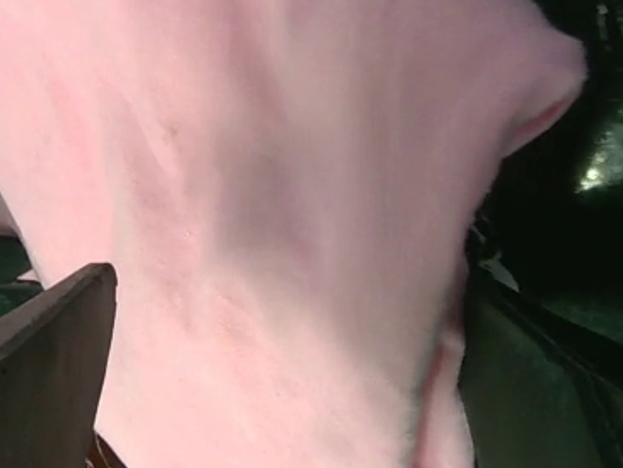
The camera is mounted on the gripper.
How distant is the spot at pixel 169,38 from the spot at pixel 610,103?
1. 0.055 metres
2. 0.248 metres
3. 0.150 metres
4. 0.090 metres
4.

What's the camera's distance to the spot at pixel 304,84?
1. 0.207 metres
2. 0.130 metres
2.

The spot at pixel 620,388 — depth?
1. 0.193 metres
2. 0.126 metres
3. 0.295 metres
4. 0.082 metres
4.

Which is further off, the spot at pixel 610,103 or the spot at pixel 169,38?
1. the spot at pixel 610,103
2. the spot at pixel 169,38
2.

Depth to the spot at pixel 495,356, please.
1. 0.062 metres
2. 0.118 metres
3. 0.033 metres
2.

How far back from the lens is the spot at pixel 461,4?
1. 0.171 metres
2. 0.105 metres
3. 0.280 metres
2.

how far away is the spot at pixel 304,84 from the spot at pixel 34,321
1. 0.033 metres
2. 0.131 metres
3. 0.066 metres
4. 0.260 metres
3.

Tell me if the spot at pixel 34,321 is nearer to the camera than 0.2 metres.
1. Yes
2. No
1.

